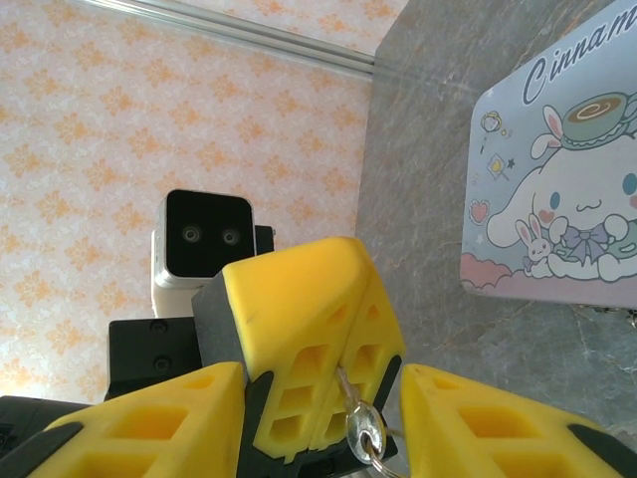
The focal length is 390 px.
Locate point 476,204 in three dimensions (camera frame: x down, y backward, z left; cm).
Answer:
(-1.9, -23.9, -9.5)

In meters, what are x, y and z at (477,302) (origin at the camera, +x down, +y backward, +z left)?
(0.058, -0.341, -0.136)

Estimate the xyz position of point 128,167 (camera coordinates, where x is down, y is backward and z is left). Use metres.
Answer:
(-0.123, -0.703, 0.352)

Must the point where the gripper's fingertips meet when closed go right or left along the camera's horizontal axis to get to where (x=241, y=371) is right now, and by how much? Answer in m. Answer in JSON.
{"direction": "left", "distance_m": 0.019}

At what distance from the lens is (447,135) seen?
438 mm

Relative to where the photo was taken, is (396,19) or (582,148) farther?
(396,19)

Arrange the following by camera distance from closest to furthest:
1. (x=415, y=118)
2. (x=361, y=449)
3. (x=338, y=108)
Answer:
(x=361, y=449) → (x=415, y=118) → (x=338, y=108)

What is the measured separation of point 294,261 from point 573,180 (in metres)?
0.140

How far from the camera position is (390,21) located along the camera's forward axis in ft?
2.306

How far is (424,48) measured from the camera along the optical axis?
537 mm

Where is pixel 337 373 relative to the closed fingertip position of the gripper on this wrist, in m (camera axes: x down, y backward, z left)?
(0.002, -0.012, -0.004)

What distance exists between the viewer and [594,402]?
22.3 cm

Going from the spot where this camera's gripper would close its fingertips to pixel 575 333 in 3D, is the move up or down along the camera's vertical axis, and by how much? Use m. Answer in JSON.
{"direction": "down", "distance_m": 0.026}

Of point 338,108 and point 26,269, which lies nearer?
point 26,269

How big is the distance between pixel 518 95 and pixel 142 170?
0.660 meters

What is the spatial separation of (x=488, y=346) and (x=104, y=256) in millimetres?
633

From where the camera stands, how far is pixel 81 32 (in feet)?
2.318

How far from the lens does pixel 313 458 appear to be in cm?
12.2

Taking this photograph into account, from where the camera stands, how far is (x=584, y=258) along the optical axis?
160 millimetres

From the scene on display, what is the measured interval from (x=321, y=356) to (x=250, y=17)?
80.1cm

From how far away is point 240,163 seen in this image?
2.468 feet

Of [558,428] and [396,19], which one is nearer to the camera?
[558,428]

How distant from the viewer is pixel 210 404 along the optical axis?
0.231 feet

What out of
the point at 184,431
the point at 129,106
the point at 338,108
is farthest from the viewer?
the point at 338,108

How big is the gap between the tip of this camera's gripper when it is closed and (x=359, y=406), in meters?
0.016

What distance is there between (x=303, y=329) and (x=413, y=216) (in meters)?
0.415

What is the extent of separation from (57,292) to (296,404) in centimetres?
70.8
